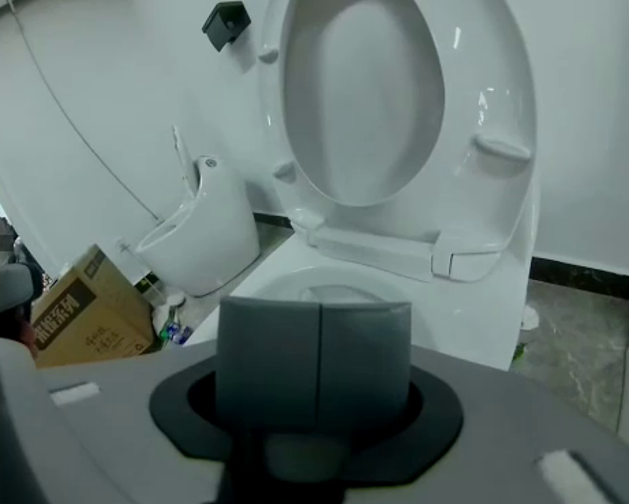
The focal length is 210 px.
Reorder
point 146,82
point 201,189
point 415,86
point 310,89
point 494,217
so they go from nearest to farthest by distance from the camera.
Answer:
point 494,217 → point 415,86 → point 310,89 → point 201,189 → point 146,82

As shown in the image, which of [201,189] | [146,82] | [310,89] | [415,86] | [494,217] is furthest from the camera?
[146,82]

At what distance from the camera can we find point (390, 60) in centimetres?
17.5

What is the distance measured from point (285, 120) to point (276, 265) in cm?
23.7

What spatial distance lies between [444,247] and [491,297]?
0.08m

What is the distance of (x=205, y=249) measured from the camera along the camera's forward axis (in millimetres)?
913

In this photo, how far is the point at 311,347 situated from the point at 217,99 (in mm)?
1269

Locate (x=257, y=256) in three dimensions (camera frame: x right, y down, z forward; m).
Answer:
(-0.331, 0.026, 1.161)

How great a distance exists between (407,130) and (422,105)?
0.04 meters

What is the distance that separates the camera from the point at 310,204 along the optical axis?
1.090ft

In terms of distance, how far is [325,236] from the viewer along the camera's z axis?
307 mm

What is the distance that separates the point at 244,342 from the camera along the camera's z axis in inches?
2.40

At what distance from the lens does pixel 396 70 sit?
0.18 metres

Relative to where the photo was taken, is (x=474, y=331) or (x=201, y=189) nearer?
(x=474, y=331)

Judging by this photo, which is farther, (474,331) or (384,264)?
(384,264)

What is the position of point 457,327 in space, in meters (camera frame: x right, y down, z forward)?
(0.140, 0.076, 0.176)

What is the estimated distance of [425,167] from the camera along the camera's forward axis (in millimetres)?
165

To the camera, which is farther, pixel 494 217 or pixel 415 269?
pixel 415 269

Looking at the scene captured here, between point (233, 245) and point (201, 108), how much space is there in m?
0.91

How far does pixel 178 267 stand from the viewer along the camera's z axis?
0.88 meters

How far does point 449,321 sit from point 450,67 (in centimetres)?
23.0

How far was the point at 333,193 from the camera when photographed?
276mm

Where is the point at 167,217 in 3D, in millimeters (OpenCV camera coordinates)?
(-1169, -252, 1401)
